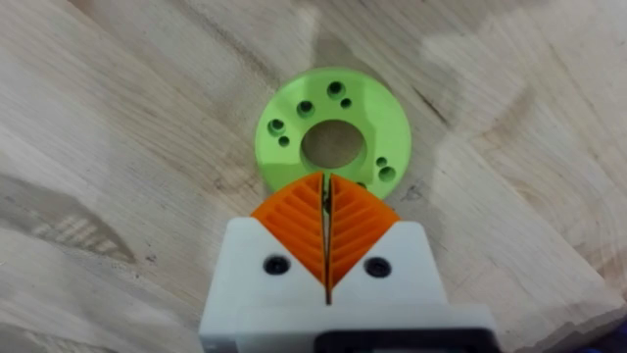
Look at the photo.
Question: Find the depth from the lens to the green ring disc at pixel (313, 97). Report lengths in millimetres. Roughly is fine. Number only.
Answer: 188

